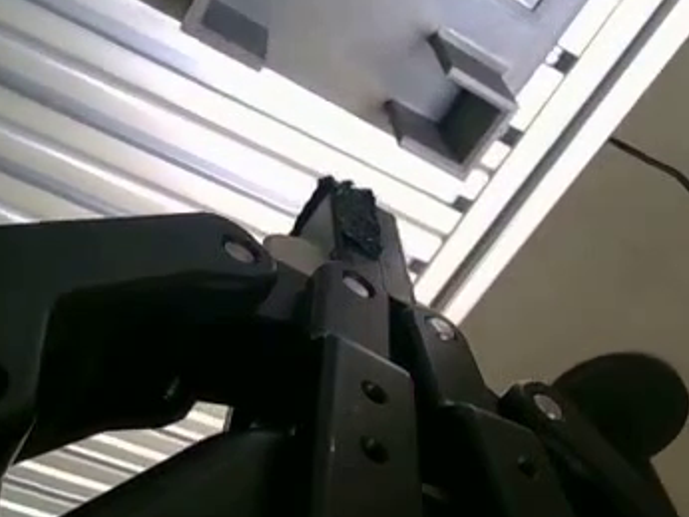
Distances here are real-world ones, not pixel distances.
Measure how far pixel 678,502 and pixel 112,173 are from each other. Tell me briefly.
173.3 centimeters or so.
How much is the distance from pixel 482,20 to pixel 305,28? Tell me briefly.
About 7.2 centimeters.
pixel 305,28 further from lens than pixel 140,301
yes
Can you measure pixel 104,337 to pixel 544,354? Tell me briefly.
Approximately 144.2 centimeters.
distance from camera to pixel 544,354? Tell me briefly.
About 146.7 centimeters from the camera.
